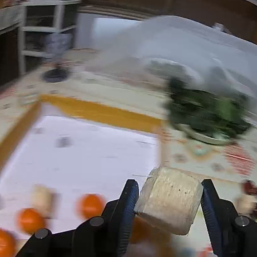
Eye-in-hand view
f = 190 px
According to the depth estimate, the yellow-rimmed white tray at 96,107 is 328 mm from the camera.
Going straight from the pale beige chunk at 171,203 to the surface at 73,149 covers 225 mm.
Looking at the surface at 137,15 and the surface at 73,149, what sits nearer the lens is the surface at 73,149.
